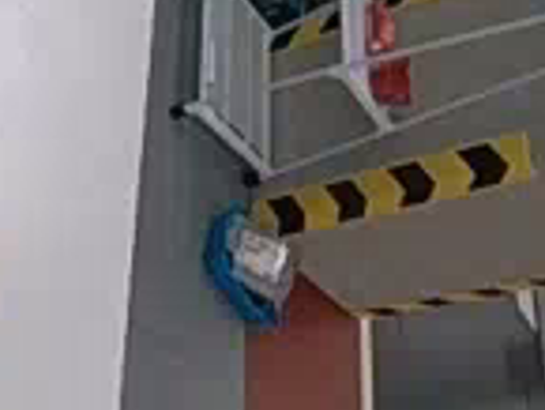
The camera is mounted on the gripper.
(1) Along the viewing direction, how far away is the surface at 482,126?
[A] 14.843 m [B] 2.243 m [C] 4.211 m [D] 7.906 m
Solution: B
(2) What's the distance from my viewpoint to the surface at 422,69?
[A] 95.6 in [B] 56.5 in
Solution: A
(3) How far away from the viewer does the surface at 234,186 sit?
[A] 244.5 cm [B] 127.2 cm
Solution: A
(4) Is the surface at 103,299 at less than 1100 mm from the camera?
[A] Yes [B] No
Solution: A
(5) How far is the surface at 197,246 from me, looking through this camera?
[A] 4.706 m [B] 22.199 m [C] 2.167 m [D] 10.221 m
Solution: C
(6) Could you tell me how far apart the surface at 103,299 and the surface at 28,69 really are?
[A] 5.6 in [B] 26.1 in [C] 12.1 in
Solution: A
